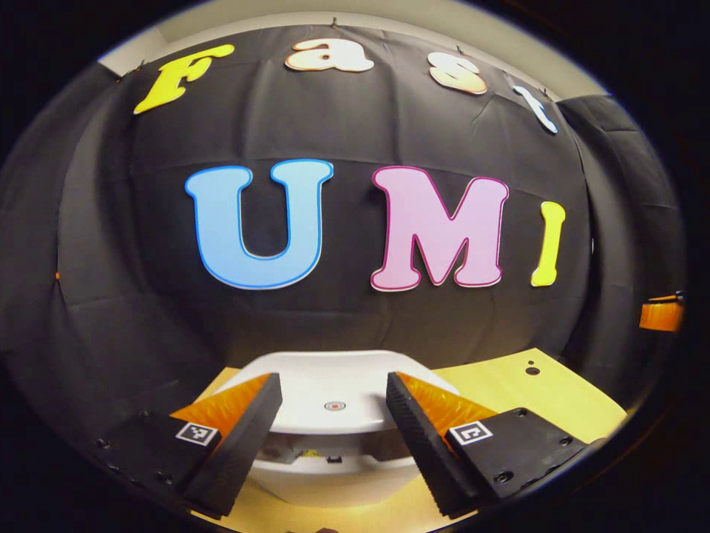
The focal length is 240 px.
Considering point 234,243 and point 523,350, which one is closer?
point 234,243

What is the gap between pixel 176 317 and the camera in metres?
0.502

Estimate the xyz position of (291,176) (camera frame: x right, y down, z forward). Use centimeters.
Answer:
(-12.6, -20.9, 43.6)

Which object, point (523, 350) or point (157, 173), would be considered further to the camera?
point (523, 350)

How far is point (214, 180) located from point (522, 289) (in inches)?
34.31

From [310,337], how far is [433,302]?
322 mm

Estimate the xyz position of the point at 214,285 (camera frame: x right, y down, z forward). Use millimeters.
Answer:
(-329, 48, 486)

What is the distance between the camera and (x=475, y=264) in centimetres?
54.1

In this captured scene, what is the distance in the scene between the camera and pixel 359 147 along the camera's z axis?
44.4cm

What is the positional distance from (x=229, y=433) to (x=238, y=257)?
0.461m

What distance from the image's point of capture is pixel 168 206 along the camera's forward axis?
0.414 metres

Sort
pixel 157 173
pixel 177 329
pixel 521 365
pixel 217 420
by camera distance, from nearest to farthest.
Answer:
1. pixel 217 420
2. pixel 157 173
3. pixel 177 329
4. pixel 521 365

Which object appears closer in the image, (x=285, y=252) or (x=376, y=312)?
(x=285, y=252)

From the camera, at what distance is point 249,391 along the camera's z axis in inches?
4.38

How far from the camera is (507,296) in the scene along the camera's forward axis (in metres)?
0.585

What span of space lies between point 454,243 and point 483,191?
0.560ft

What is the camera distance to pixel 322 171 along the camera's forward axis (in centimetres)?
44.3

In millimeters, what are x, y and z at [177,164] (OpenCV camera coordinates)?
(-405, -279, 386)

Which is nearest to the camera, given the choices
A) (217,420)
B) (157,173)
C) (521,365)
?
(217,420)

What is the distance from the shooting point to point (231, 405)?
3.54 inches

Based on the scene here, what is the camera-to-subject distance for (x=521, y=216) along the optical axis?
52.1cm

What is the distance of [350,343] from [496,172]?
0.634m

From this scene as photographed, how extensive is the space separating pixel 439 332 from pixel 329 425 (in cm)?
54.5
